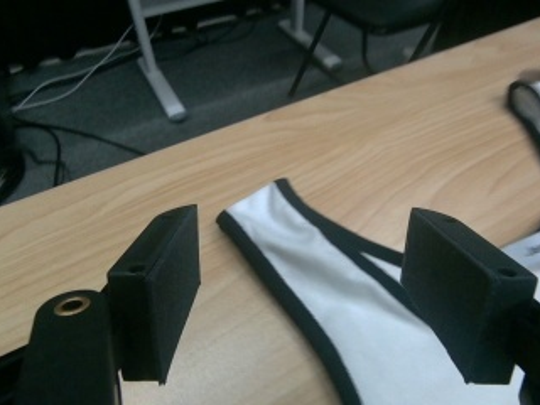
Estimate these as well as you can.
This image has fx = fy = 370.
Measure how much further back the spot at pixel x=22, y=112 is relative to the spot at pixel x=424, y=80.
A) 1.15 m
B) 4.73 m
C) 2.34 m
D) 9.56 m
A
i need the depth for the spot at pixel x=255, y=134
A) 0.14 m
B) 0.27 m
B
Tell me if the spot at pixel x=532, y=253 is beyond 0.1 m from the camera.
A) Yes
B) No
A
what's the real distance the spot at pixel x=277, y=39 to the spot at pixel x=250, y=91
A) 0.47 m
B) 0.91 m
A
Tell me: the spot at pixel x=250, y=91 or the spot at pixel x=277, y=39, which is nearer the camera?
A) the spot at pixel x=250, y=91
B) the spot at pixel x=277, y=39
A
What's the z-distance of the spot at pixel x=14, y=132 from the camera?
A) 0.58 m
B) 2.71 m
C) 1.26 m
C
